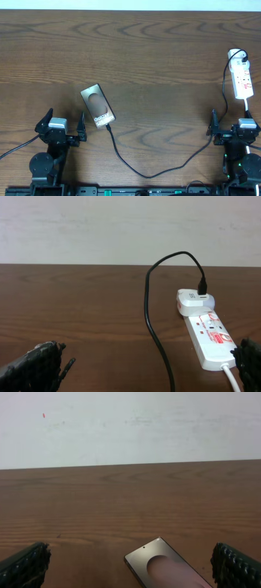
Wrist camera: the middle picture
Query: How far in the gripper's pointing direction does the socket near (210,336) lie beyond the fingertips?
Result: 17.2 cm
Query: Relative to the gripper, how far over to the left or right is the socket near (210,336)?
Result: right by 11.0 cm
